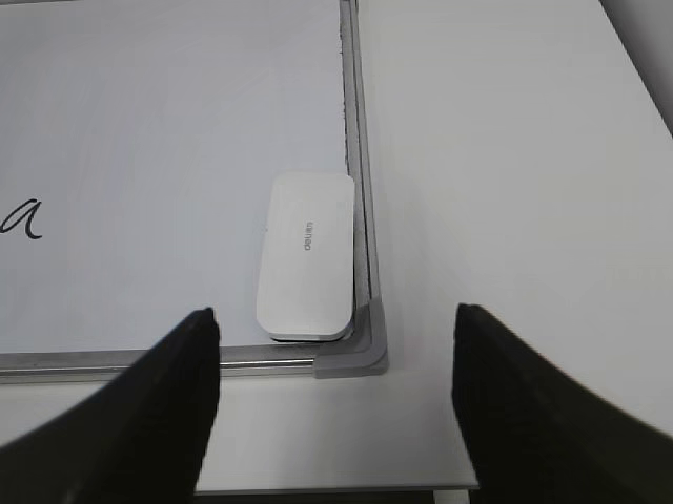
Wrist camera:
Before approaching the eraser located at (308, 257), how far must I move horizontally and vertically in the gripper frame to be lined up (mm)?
14 millimetres to the left, then 88 millimetres down
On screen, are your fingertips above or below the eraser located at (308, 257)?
below
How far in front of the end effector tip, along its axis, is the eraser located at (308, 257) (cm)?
21.5 centimetres
